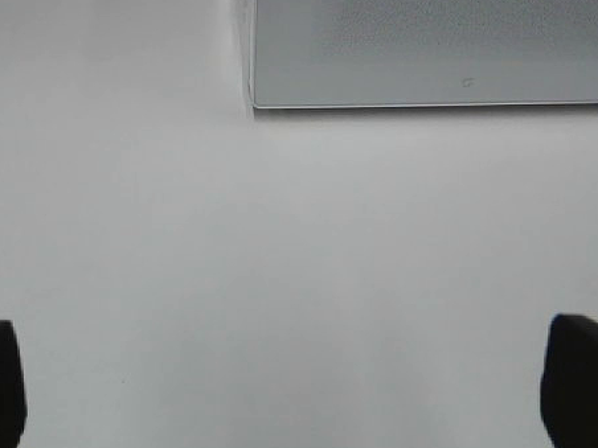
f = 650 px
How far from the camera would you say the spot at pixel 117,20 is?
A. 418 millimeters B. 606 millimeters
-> B
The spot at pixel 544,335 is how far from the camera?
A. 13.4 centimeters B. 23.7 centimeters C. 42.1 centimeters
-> C
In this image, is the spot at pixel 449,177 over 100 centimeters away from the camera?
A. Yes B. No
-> B
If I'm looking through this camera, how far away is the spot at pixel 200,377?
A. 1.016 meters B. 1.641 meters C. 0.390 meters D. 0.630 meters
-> C
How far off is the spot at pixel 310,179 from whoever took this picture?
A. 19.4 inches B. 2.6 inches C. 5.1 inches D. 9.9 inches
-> A
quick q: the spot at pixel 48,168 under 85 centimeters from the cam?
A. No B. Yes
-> B
